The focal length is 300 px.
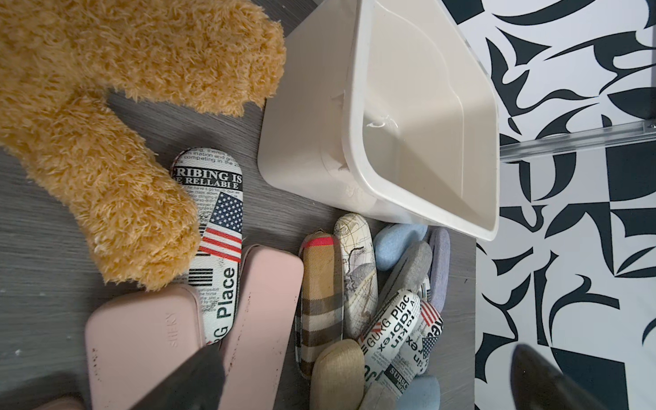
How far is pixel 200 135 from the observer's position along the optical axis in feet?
1.017

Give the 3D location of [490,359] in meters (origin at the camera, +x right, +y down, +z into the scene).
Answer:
(0.449, 0.397, 0.787)

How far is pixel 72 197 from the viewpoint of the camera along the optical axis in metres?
0.202

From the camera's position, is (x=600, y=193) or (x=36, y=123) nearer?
(x=36, y=123)

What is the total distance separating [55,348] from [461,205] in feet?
1.507

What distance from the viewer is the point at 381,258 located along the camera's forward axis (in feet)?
1.502

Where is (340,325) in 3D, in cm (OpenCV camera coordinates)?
(1.9, 13.9, 37.5)

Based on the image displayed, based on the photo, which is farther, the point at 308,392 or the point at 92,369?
the point at 308,392

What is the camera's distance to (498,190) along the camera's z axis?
0.413 metres

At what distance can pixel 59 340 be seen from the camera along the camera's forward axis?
0.238 metres

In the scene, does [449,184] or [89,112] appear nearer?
[89,112]

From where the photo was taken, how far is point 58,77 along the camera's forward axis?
186mm

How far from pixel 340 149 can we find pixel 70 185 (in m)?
0.170

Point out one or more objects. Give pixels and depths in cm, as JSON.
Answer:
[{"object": "fuzzy plush toy", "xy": [61, 53], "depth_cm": 18.2}]

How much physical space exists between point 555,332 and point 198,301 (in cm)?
82.7

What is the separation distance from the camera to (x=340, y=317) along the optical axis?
375mm

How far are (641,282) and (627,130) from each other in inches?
13.12

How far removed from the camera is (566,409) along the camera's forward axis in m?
0.065
